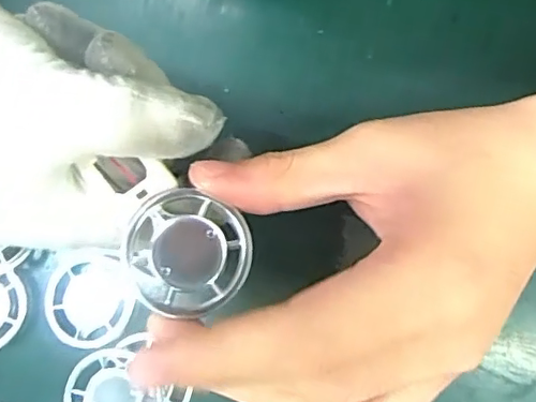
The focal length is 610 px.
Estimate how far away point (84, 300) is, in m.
0.262
